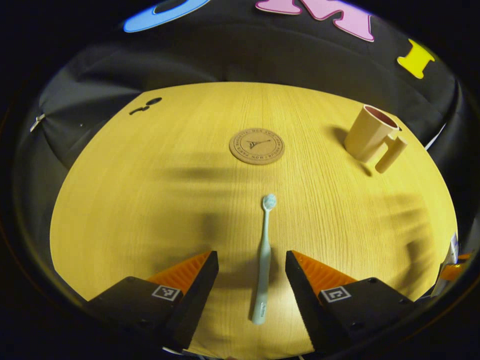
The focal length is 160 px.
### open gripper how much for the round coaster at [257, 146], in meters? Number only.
0.09

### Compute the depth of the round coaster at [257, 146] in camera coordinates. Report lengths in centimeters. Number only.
25

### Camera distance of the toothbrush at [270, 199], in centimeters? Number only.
19

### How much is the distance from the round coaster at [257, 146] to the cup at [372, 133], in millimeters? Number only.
202

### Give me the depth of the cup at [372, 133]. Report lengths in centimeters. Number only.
20

